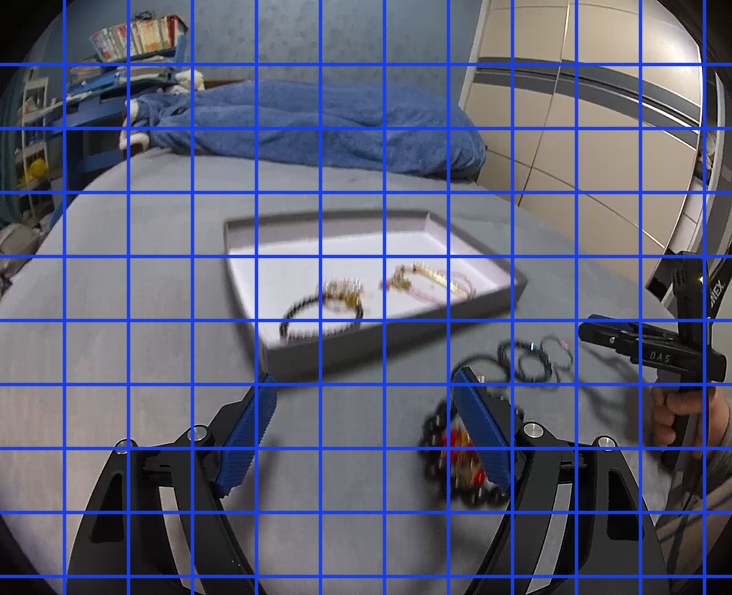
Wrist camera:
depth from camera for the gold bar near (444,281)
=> 31 cm.
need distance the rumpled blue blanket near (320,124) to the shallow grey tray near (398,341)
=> 92 cm.
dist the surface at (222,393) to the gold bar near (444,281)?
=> 25 cm.
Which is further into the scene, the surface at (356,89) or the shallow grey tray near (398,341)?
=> The surface at (356,89).
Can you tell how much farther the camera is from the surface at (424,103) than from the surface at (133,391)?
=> 83 cm.
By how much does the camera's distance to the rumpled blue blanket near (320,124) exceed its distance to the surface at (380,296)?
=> 56 cm.
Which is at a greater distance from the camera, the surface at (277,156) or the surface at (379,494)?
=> The surface at (277,156).
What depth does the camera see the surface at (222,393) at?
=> 15 cm.
